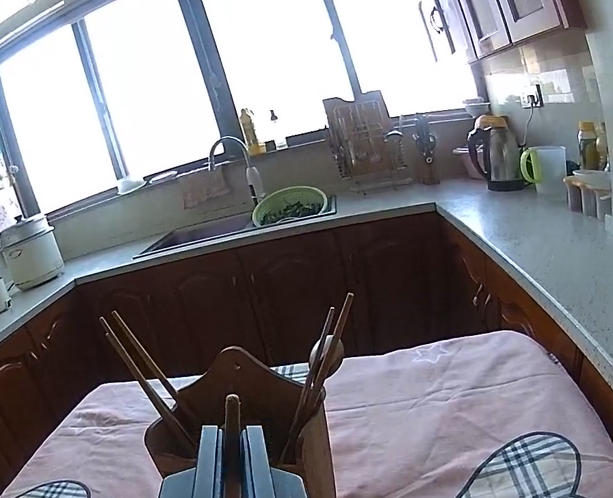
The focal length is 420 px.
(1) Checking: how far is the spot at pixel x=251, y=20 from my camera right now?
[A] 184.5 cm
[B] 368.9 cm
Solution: [A]
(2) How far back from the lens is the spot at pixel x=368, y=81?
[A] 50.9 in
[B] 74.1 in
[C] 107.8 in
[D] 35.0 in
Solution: [B]
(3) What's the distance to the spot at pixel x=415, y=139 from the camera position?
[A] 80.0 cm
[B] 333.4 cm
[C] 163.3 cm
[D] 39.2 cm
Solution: [C]
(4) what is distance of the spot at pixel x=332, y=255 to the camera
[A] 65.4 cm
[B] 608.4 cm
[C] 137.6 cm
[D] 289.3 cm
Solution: [C]
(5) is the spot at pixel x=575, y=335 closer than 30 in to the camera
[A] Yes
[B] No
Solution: [A]
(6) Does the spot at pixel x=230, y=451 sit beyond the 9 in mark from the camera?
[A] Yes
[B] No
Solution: [B]
